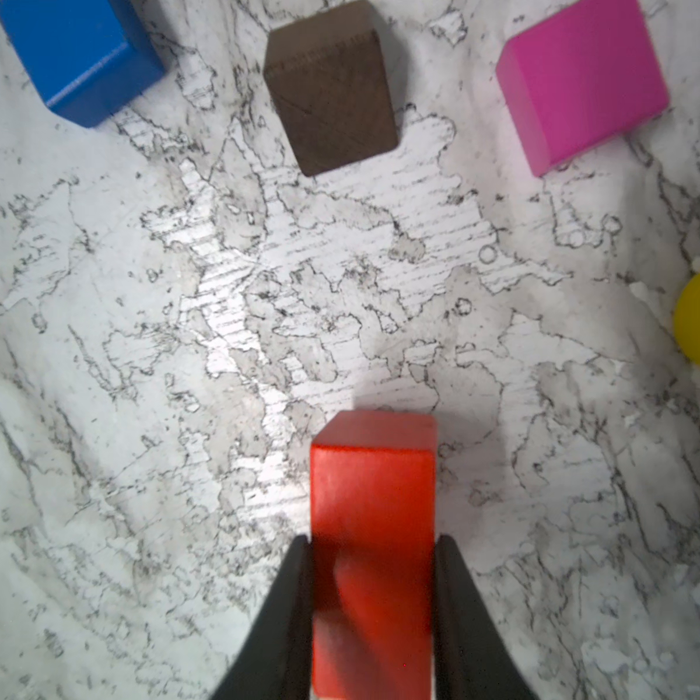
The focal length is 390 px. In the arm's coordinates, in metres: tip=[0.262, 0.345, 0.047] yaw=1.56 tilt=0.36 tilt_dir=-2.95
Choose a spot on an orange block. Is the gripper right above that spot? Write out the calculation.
Orange block: at (375, 448)
Where the gripper would land: (373, 560)
Gap right in the image ≈ 0.001 m
Gap up in the image ≈ 0.028 m
Image right, in the arm's axes = (cos(yaw), sin(yaw)) = (cos(1.56), sin(1.56)) = (0.011, 1.000)
Image up, in the arm's axes = (-sin(yaw), cos(yaw)) = (-1.000, 0.011)
Move = gap right × image right + gap up × image up = 0.001 × (0.011, 1.000) + 0.028 × (-1.000, 0.011) = (-0.028, 0.001) m
New position = tip + move = (0.262, 0.345) + (-0.028, 0.001) = (0.234, 0.346) m
Length of the move = √((-0.028)² + 0.001²) = 0.028 m
Lined up (within 0.02 m)? 0.028 ≥ 0.02, so no
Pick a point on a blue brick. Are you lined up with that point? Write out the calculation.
Blue brick: at (80, 42)
Where the gripper would land: (373, 560)
Gap right in the image ≈ -0.079 m
Gap up in the image ≈ 0.121 m
Image right, in the arm's axes = (cos(yaw), sin(yaw)) = (cos(1.56), sin(1.56)) = (0.011, 1.000)
Image up, in the arm's axes = (-sin(yaw), cos(yaw)) = (-1.000, 0.011)
Move = gap right × image right + gap up × image up = -0.079 × (0.011, 1.000) + 0.121 × (-1.000, 0.011) = (-0.122, -0.078) m
New position = tip + move = (0.262, 0.345) + (-0.122, -0.078) = (0.140, 0.267) m
Length of the move = √((-0.122)² + (-0.078)²) = 0.145 m
Lined up (within 0.02 m)? 0.145 ≥ 0.02, so no
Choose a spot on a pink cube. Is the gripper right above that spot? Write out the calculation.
Pink cube: at (581, 83)
Where the gripper would land: (373, 560)
Gap right in the image ≈ 0.049 m
Gap up in the image ≈ 0.107 m
Image right, in the arm's axes = (cos(yaw), sin(yaw)) = (cos(1.56), sin(1.56)) = (0.011, 1.000)
Image up, in the arm's axes = (-sin(yaw), cos(yaw)) = (-1.000, 0.011)
Move = gap right × image right + gap up × image up = 0.049 × (0.011, 1.000) + 0.107 × (-1.000, 0.011) = (-0.106, 0.050) m
New position = tip + move = (0.262, 0.345) + (-0.106, 0.050) = (0.156, 0.395) m
Length of the move = √((-0.106)² + 0.050²) = 0.117 m
Lined up (within 0.02 m)? 0.117 ≥ 0.02, so no
